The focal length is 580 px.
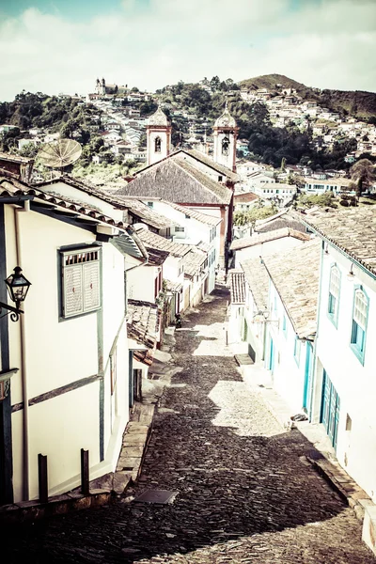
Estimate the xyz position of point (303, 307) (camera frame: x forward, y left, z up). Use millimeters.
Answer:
(16281, -3245, -728)

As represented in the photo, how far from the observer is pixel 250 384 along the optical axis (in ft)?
70.9

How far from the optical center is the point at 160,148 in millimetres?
60625

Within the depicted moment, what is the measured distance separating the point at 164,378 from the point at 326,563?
14.4 meters

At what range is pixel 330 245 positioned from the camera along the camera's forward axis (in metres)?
13.4

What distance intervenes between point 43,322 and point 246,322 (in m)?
20.7

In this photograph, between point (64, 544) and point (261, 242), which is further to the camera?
point (261, 242)

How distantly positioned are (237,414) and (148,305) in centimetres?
423

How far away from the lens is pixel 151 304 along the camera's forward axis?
18344mm

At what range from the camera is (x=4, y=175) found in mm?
8898

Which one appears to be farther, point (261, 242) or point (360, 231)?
point (261, 242)

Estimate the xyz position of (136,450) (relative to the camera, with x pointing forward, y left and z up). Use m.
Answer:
(12.91, 1.15, -3.77)

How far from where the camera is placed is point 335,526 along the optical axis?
902 centimetres

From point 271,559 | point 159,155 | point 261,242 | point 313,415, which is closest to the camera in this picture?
point 271,559

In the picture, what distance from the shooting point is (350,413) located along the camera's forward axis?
12.1 meters

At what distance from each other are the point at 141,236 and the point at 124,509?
1779 cm

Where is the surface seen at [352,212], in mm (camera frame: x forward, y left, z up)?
(14164, -4021, 1694)

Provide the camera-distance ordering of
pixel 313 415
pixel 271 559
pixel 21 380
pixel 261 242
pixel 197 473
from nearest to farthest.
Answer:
pixel 271 559, pixel 21 380, pixel 197 473, pixel 313 415, pixel 261 242

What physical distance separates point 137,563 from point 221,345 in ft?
73.6

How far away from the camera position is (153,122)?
196 ft

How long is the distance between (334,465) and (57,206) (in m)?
8.21

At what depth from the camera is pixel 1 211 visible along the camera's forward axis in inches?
329

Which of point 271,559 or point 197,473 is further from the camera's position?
point 197,473
